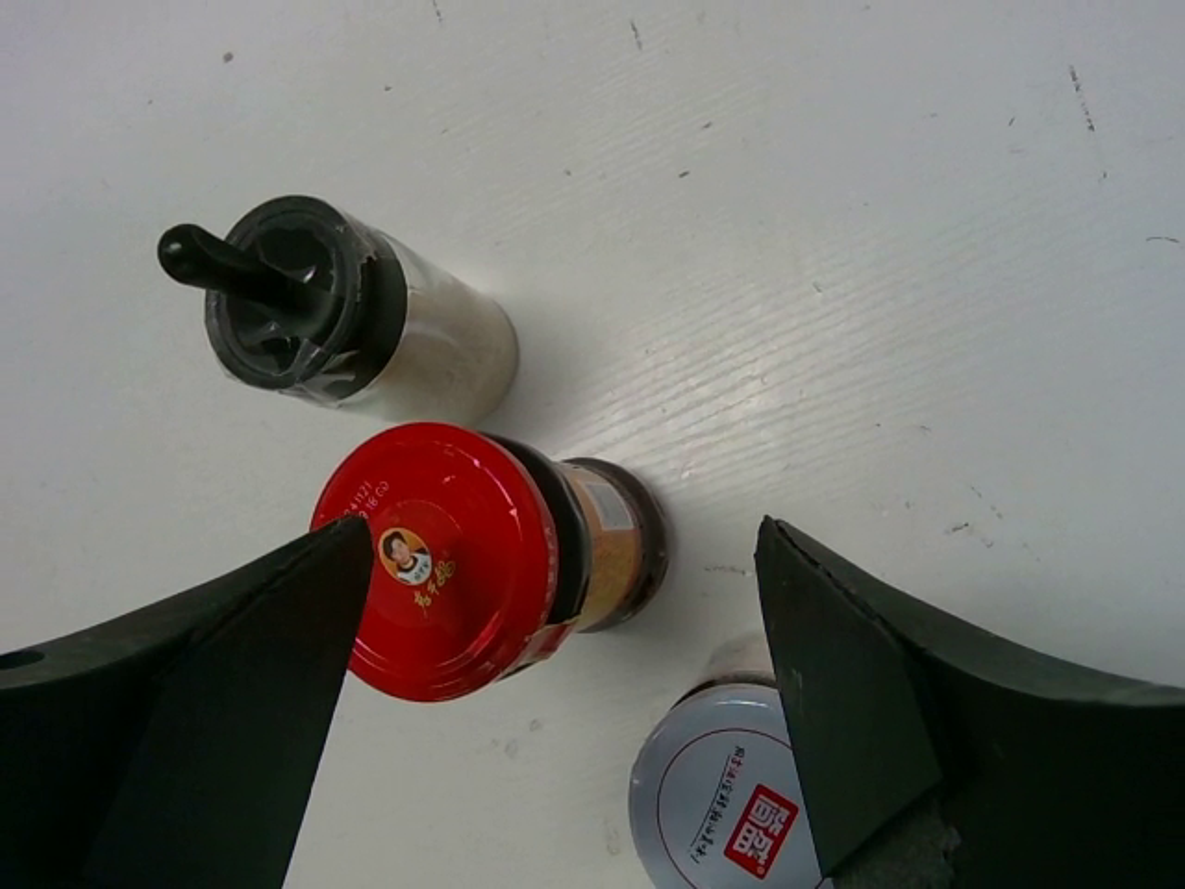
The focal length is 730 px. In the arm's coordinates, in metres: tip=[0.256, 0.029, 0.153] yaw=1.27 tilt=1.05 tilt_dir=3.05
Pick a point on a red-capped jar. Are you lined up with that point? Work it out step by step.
Red-capped jar: at (511, 550)
Spot straight below the gripper: (700, 541)
Offset right in the image ≈ -0.016 m
Offset up in the image ≈ -0.004 m
Image right, in the arm's axes = (cos(yaw), sin(yaw)) = (cos(1.27), sin(1.27)) = (0.296, 0.955)
Image up, in the arm's axes = (-sin(yaw), cos(yaw)) = (-0.955, 0.296)
Move = offset right × image right + offset up × image up = -0.016 × (0.296, 0.955) + (-0.004) × (-0.955, 0.296) = (-0.001, -0.016) m
Goal = tip + move = (0.256, 0.029) + (-0.001, -0.016) = (0.255, 0.013) m
Length of the move = √((-0.001)² + (-0.016)²) = 0.016 m
Lined up (within 0.02 m)? 0.016 < 0.02, so yes
